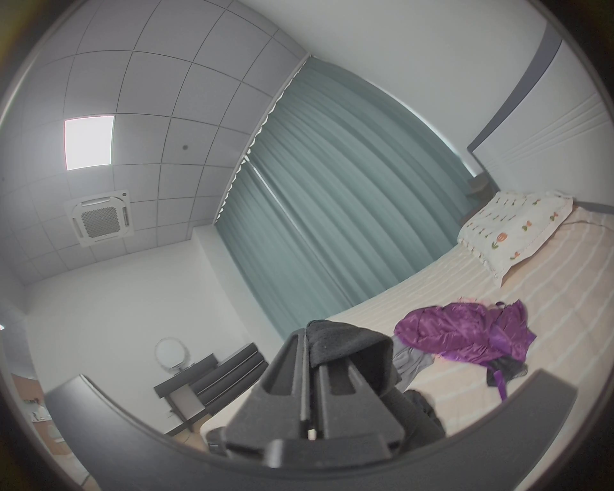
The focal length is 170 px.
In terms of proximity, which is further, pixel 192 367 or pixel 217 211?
pixel 217 211

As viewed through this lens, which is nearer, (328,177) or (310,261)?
(328,177)

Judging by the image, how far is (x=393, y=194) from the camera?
1338mm

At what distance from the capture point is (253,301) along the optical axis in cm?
278.9

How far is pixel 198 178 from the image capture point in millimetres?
2077

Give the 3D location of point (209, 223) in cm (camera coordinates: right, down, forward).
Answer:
(-199.9, -45.3, 309.7)

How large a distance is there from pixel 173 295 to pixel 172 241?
1075 millimetres

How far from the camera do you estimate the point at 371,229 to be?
4.987ft

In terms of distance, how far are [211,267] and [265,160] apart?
6.535 feet

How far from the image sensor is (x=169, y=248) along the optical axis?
262.5cm

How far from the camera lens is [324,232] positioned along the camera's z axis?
181.5cm

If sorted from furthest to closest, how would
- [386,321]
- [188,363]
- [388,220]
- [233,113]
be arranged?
1. [188,363]
2. [233,113]
3. [388,220]
4. [386,321]

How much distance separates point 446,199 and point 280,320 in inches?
106.95

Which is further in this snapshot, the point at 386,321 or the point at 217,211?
the point at 217,211

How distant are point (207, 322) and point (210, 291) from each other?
1.897 feet

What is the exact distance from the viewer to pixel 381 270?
1550 mm

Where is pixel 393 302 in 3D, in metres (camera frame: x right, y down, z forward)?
(0.553, 0.356, 0.945)

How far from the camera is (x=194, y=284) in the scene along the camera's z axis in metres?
2.61

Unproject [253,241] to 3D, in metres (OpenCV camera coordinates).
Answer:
(-0.830, -0.070, 2.540)

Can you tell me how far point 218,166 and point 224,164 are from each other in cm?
10.1

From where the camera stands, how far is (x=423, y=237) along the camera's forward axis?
49.90 inches

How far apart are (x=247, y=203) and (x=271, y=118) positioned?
1.27 meters

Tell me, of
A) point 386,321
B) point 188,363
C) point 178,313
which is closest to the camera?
point 386,321
